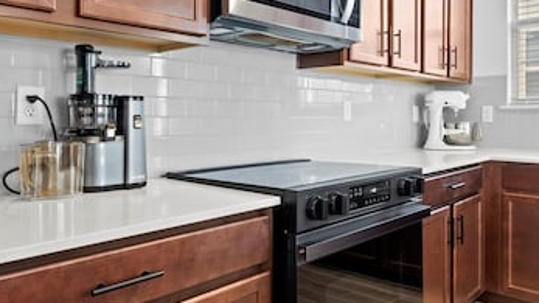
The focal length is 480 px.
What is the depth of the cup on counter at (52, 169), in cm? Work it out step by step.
Edges: (19, 169), (84, 169)
True span ≈ 18.6 cm
Apparent span = 84 - 19 = 65 px
Distance from the camera = focal length * true span / apparent span = 480 * 18.6 / 65 = 137.4 cm
